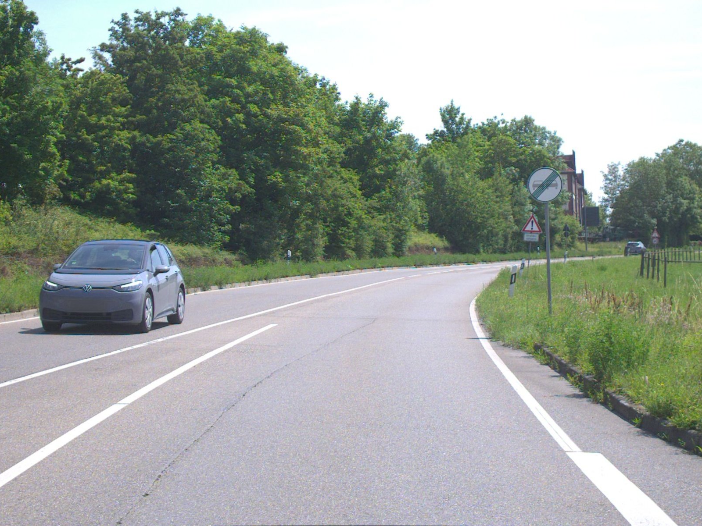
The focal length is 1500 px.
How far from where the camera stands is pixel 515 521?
844 centimetres

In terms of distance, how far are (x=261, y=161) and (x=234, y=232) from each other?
6.17m

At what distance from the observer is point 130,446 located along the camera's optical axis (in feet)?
37.0

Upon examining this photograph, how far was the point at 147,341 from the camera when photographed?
906 inches

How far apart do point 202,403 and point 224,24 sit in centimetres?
6337

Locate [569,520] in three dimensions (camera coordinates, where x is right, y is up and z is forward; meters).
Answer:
(1.22, -1.43, 8.40)

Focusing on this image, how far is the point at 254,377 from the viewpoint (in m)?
17.3

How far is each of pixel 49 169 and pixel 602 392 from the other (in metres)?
42.6

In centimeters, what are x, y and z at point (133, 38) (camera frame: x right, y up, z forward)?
(-1031, 1057, 7116)

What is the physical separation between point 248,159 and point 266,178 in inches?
60.5

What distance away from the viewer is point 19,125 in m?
54.7

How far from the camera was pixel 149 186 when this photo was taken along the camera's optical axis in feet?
217

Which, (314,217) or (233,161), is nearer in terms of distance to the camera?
(233,161)

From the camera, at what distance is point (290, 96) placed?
74.9 m

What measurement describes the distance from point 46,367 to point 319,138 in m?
56.7

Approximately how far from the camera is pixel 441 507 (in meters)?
8.80

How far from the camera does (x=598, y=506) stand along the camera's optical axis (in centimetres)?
884

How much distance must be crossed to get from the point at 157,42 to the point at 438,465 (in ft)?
199

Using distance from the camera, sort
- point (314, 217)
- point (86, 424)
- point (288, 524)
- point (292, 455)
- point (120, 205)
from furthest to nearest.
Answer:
point (314, 217), point (120, 205), point (86, 424), point (292, 455), point (288, 524)

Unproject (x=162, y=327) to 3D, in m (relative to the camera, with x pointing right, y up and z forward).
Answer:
(-3.20, -1.09, 25.52)

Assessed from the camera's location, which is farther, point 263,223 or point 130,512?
point 263,223

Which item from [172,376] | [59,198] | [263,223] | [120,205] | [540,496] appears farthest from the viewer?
[263,223]

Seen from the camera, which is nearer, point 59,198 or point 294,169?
point 59,198
